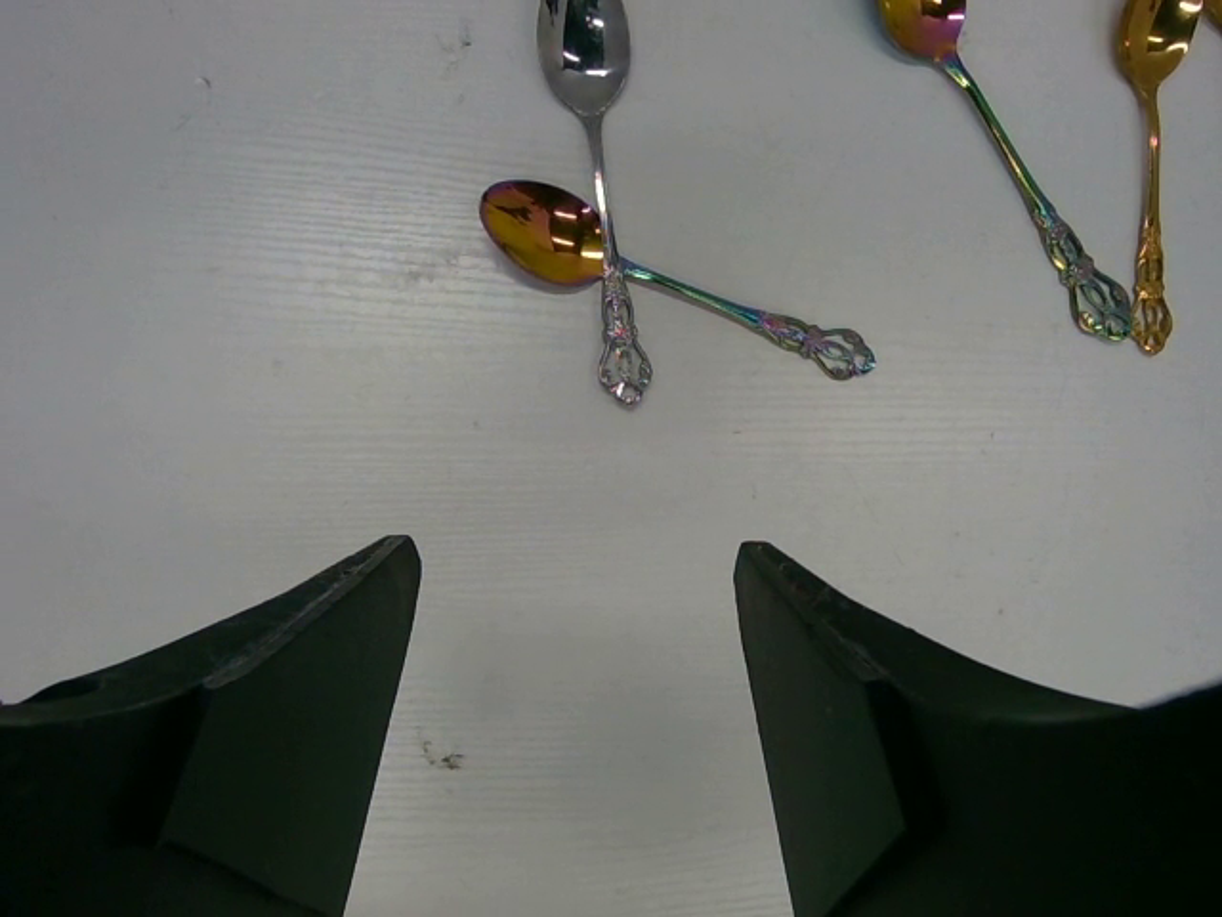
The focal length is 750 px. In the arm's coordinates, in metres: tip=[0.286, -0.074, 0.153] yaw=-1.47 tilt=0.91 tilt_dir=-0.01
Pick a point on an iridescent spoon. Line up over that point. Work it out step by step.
Iridescent spoon: pixel (545, 228)
Where the gripper would land: (538, 519)
Offset right in the image ≈ 0.001 m
Offset up in the image ≈ 0.104 m
Image right, in the arm's axes = (cos(yaw), sin(yaw)) = (cos(-1.47), sin(-1.47)) = (0.101, -0.995)
Image up, in the arm's axes = (-sin(yaw), cos(yaw)) = (0.995, 0.101)
Move = offset right × image right + offset up × image up = 0.001 × (0.101, -0.995) + 0.104 × (0.995, 0.101) = (0.104, 0.010) m
New position = tip + move = (0.286, -0.074) + (0.104, 0.010) = (0.390, -0.064) m
Length of the move = √(0.104² + 0.010²) = 0.104 m
Already lined up (within 0.02 m)? 0.104 ≥ 0.02, so no
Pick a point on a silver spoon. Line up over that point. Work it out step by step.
Silver spoon: pixel (583, 33)
Where the gripper would land: (538, 519)
Offset right in the image ≈ 0.014 m
Offset up in the image ≈ 0.176 m
Image right, in the arm's axes = (cos(yaw), sin(yaw)) = (cos(-1.47), sin(-1.47)) = (0.101, -0.995)
Image up, in the arm's axes = (-sin(yaw), cos(yaw)) = (0.995, 0.101)
Move = offset right × image right + offset up × image up = 0.014 × (0.101, -0.995) + 0.176 × (0.995, 0.101) = (0.177, 0.004) m
New position = tip + move = (0.286, -0.074) + (0.177, 0.004) = (0.463, -0.070) m
Length of the move = √(0.177² + 0.004²) = 0.177 m
Already lined up (within 0.02 m)? 0.177 ≥ 0.02, so no
